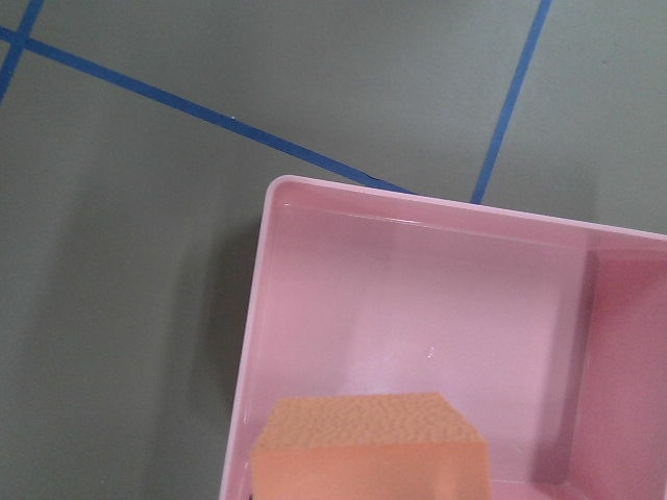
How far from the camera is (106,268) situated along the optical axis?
39.2 cm

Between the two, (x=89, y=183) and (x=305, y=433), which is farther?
(x=89, y=183)

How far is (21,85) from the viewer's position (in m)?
0.383

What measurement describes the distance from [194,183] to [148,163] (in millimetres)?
40

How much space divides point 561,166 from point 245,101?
0.941 ft

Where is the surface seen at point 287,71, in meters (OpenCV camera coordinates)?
(-0.039, -0.153, 0.409)

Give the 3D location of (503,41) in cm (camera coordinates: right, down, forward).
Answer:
(15.2, -18.9, 43.2)

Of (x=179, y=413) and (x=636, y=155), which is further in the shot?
(x=636, y=155)

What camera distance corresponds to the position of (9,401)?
383 mm

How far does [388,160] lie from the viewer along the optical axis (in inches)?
16.53

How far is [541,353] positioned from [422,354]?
11.0 cm

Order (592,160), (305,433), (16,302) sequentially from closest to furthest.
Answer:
(305,433)
(16,302)
(592,160)

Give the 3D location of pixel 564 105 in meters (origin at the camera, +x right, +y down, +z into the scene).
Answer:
(0.210, -0.133, 0.439)

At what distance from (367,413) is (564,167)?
0.370 meters

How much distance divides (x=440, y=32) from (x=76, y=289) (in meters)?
0.376

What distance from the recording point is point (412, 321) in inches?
16.54

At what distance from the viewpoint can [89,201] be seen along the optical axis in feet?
1.280

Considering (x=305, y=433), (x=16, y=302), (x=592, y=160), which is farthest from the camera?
(x=592, y=160)

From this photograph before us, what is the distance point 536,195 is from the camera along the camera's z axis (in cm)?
43.7

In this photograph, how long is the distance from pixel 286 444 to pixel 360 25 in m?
0.377

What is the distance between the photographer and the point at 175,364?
394 mm

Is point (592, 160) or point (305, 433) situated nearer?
point (305, 433)

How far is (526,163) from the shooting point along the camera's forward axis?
17.14 inches
